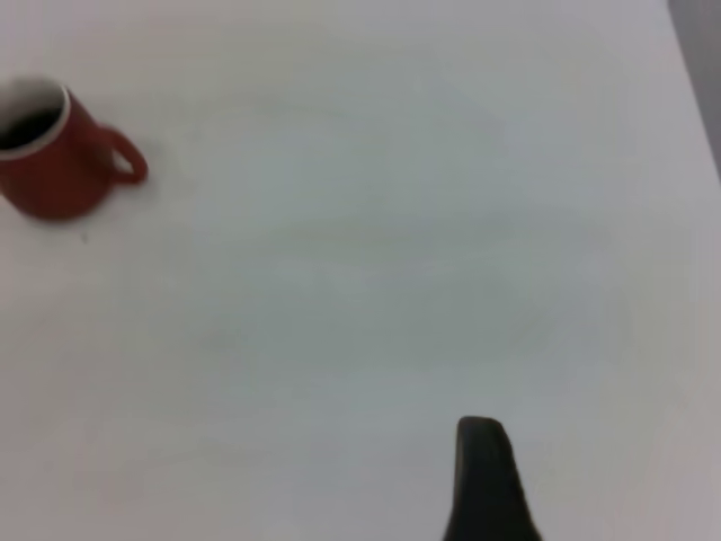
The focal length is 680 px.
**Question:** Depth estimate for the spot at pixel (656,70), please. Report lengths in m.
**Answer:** 0.621 m

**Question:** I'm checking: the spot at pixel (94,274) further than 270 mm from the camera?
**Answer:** yes

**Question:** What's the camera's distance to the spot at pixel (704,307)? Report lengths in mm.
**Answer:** 512 mm

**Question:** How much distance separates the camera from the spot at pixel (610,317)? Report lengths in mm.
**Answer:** 511 mm

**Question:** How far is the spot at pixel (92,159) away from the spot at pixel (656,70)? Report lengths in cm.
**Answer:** 49.2 cm

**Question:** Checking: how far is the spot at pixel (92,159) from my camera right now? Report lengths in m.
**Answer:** 0.548 m

